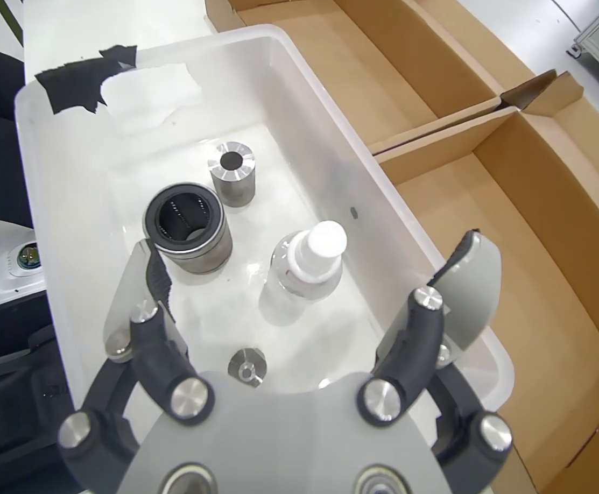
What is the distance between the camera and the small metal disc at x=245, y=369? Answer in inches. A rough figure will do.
About 7 inches.

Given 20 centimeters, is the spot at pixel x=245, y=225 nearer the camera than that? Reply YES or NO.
NO.

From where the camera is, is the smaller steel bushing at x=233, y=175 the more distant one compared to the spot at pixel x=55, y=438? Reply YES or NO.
NO.

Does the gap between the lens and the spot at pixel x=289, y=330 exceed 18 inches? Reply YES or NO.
NO.

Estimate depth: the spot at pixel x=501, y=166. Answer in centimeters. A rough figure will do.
About 28 centimeters.

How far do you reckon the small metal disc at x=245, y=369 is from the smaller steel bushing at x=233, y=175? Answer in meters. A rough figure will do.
About 0.14 meters.

